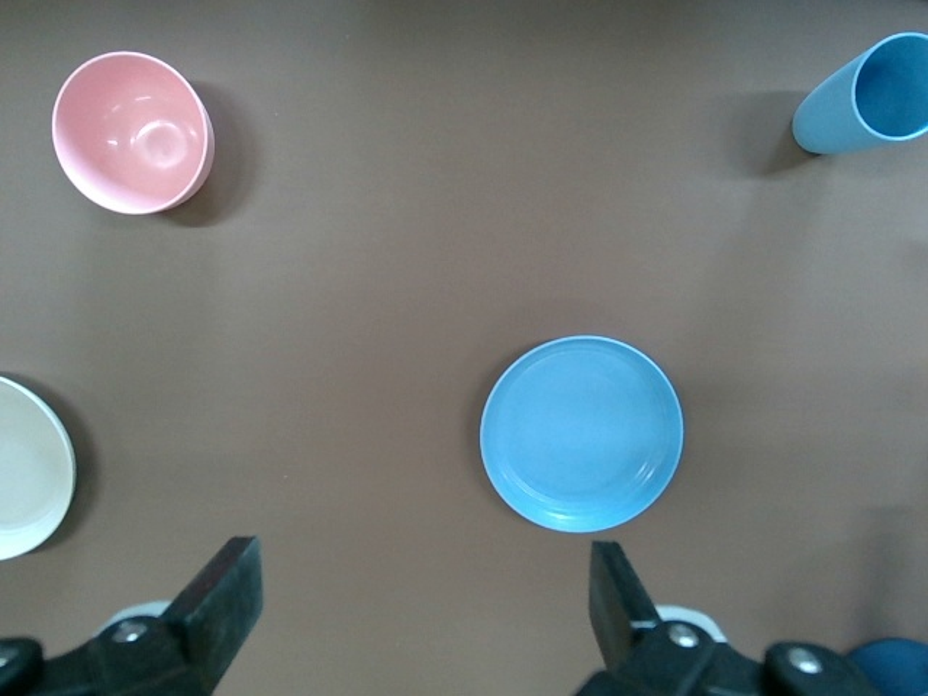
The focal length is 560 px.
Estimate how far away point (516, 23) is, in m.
0.52
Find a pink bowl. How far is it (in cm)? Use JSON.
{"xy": [131, 122], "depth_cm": 52.4}
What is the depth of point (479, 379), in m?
0.56
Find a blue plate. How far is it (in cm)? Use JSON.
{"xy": [582, 427], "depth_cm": 56.7}
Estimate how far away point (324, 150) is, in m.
0.54
